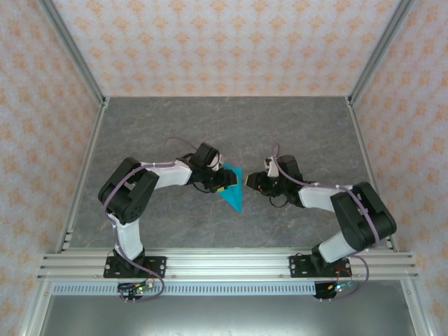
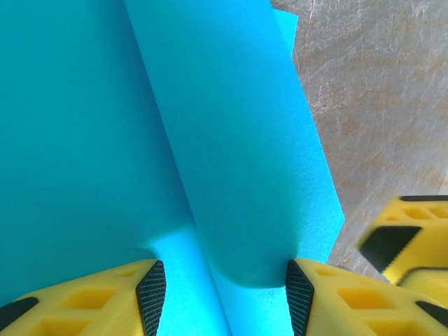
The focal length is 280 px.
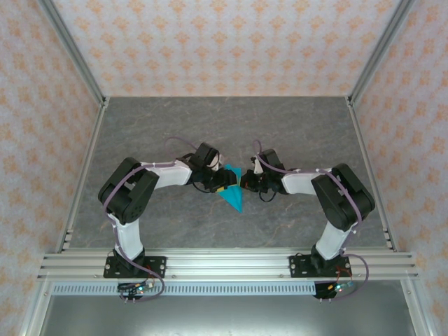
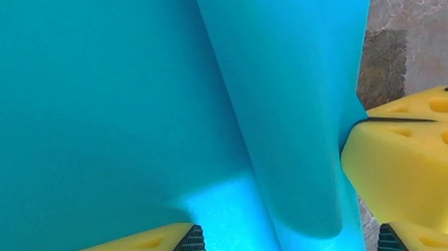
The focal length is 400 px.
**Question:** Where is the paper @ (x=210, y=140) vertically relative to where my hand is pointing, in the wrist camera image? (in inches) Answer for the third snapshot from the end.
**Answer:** up 1.7 inches

